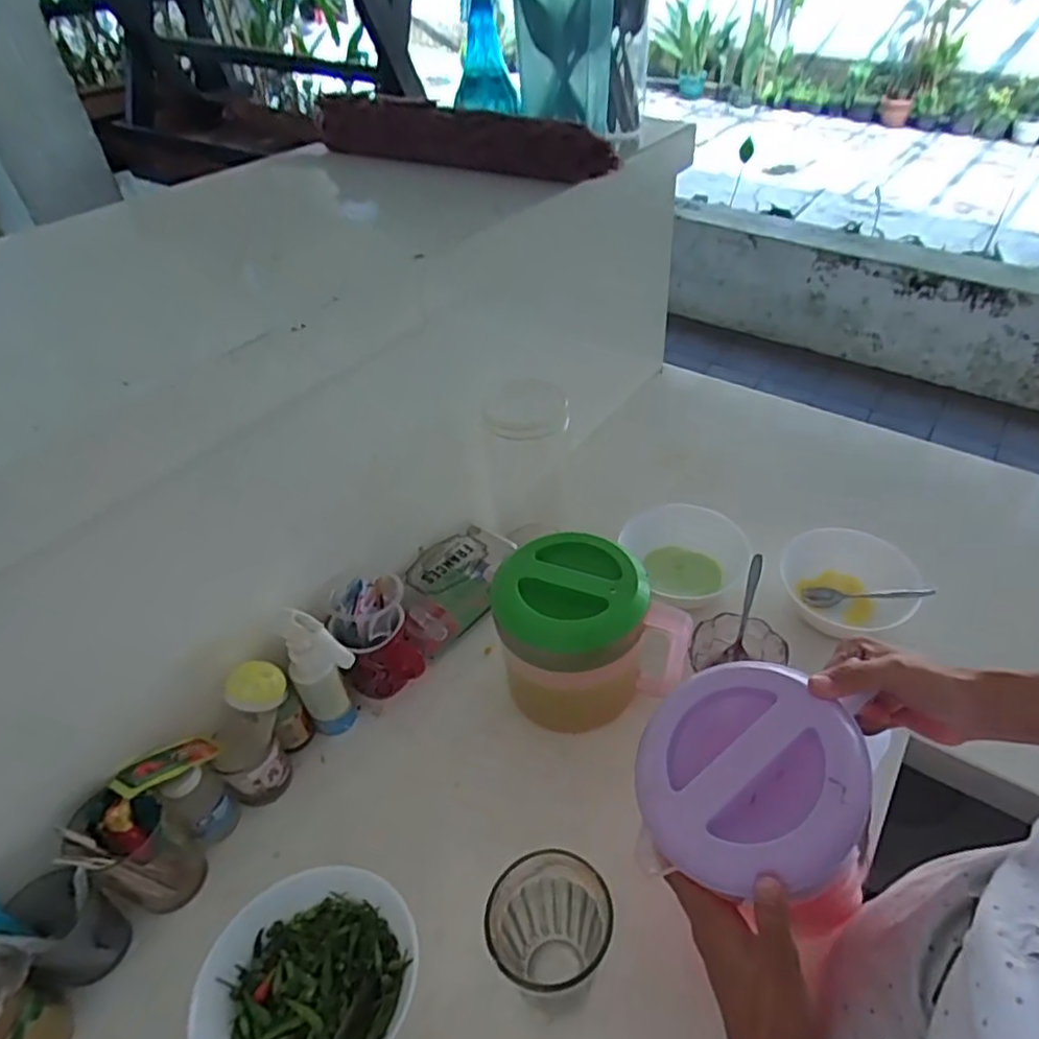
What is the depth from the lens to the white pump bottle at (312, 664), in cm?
61.5
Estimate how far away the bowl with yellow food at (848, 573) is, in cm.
76.6
